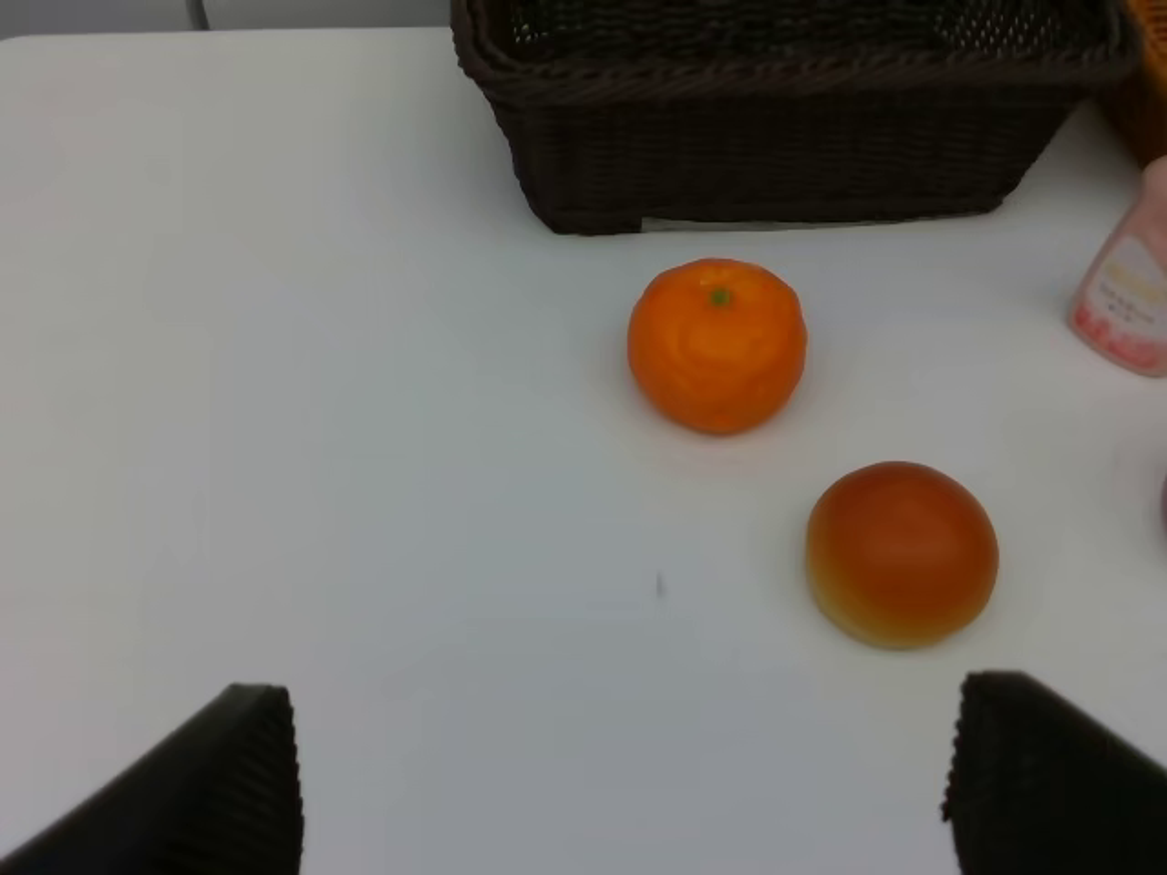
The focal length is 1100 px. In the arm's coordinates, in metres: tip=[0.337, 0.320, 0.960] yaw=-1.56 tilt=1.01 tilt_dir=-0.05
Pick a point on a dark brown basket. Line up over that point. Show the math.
Dark brown basket: at (784, 110)
Going straight down, the gripper lands: below the picture
Error right in the picture ≈ 0.091 m
Error up in the picture ≈ 0.316 m
Picture right, in the arm's axes = (cos(yaw), sin(yaw)) = (cos(-1.56), sin(-1.56)) = (0.011, -1.000)
Picture up, in the arm's axes = (-sin(yaw), cos(yaw)) = (1.000, 0.011)
Move = error right * picture right + error up * picture up = 0.091 * (0.011, -1.000) + 0.316 * (1.000, 0.011) = (0.317, -0.088) m
New position = tip + move = (0.337, 0.320) + (0.317, -0.088) = (0.654, 0.232) m
Distance to move = sqrt(0.317^2 + (-0.088)^2) = 0.329 m
Lined up before the move (within 0.02 m)? 0.329 >= 0.02, so no
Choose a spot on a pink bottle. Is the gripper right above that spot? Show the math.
Pink bottle: at (1122, 294)
Going straight down, the gripper lands: below the picture
Error right in the picture ≈ 0.225 m
Error up in the picture ≈ 0.251 m
Picture right, in the arm's axes = (cos(yaw), sin(yaw)) = (cos(-1.56), sin(-1.56)) = (0.011, -1.000)
Picture up, in the arm's axes = (-sin(yaw), cos(yaw)) = (1.000, 0.011)
Move = error right * picture right + error up * picture up = 0.225 * (0.011, -1.000) + 0.251 * (1.000, 0.011) = (0.253, -0.222) m
New position = tip + move = (0.337, 0.320) + (0.253, -0.222) = (0.590, 0.098) m
Distance to move = sqrt(0.253^2 + (-0.222)^2) = 0.337 m
Lined up (within 0.02 m)? 0.337 >= 0.02, so no
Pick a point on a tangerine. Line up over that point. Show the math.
Tangerine: at (715, 345)
Going straight down, the gripper lands: below the picture
Error right in the picture ≈ 0.063 m
Error up in the picture ≈ 0.219 m
Picture right, in the arm's axes = (cos(yaw), sin(yaw)) = (cos(-1.56), sin(-1.56)) = (0.011, -1.000)
Picture up, in the arm's axes = (-sin(yaw), cos(yaw)) = (1.000, 0.011)
Move = error right * picture right + error up * picture up = 0.063 * (0.011, -1.000) + 0.219 * (1.000, 0.011) = (0.220, -0.061) m
New position = tip + move = (0.337, 0.320) + (0.220, -0.061) = (0.557, 0.259) m
Distance to move = sqrt(0.220^2 + (-0.061)^2) = 0.228 m
Lined up before the move (within 0.02 m)? 0.228 >= 0.02, so no
